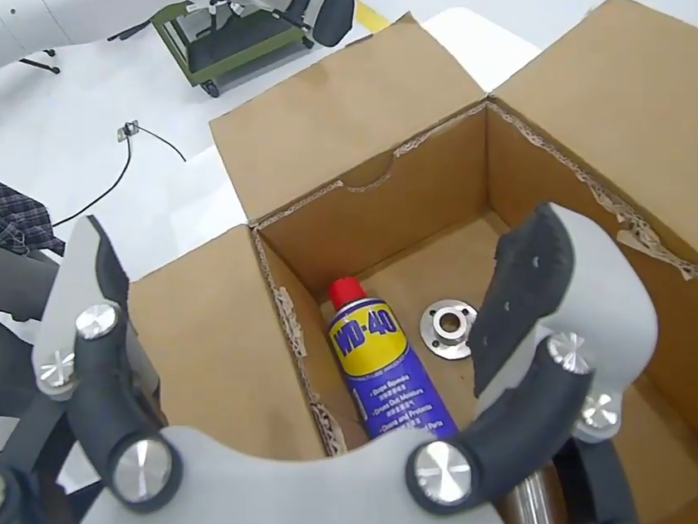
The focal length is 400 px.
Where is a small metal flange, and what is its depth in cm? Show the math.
Pixel: (448, 322)
Endpoints: (442, 357), (451, 299)
Apparent size = √((451 − 442)² + (357 − 299)²) = 59 px
True size ≈ 5.4 cm
Depth = focal length × true size ÷ apparent size = 400 × 5.4 ÷ 59 = 36.6 cm
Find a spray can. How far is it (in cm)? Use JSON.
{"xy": [393, 392], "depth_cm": 30.7}
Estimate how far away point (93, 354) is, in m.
0.076
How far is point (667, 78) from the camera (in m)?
0.248
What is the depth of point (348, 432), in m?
0.259
